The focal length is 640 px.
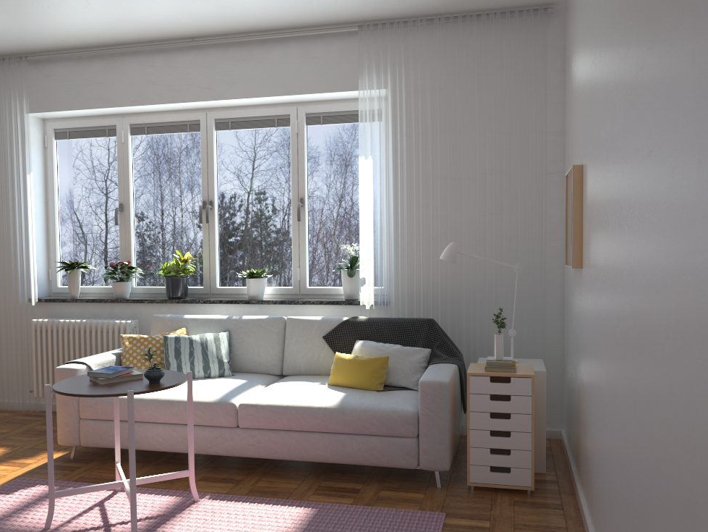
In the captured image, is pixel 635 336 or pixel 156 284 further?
pixel 156 284

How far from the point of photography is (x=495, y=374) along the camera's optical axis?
3367 millimetres

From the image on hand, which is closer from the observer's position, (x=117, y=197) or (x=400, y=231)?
(x=400, y=231)

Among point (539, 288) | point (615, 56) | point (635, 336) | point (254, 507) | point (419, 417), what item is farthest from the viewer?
point (539, 288)

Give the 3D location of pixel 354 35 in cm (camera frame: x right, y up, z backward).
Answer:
(1, 165, -463)

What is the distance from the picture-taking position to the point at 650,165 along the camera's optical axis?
1.66 m

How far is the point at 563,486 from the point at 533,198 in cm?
185

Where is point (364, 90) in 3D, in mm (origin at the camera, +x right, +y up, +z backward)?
(72, 1228, -4531)

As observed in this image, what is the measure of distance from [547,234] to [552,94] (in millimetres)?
934

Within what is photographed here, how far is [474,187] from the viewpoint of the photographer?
14.3ft

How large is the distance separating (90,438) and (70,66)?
302 centimetres

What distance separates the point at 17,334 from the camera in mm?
5283

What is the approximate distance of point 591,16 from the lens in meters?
2.89

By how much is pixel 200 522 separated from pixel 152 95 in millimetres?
3328

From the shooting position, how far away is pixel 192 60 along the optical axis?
4937 mm

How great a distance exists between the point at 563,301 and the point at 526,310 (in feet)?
0.89

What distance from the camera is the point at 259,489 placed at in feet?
11.4

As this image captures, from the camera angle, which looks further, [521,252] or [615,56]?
[521,252]

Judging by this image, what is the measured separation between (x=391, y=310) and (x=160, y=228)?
211cm

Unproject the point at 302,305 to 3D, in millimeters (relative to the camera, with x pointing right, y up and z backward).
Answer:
(-382, -297, -4777)

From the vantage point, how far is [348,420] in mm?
3521

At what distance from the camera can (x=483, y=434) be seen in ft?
11.1

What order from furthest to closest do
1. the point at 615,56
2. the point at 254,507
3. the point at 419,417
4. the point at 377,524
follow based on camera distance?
the point at 419,417 → the point at 254,507 → the point at 377,524 → the point at 615,56
